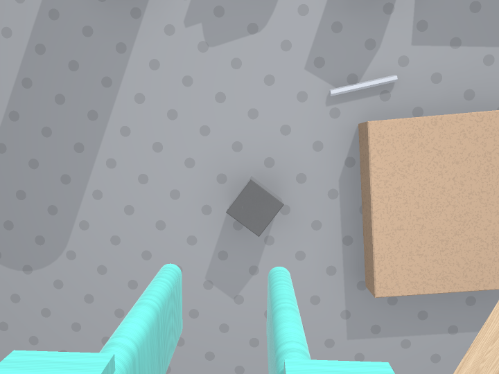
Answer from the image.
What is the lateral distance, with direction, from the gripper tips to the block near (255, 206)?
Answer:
Right 0.009 m
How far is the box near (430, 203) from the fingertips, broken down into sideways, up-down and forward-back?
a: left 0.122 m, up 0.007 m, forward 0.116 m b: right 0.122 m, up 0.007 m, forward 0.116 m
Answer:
b
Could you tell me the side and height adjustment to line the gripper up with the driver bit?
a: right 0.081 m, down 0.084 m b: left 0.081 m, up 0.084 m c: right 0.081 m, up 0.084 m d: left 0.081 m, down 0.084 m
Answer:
c
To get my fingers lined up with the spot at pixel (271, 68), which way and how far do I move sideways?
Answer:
Right 0.019 m
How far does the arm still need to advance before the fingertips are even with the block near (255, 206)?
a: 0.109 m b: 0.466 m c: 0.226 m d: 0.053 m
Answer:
a
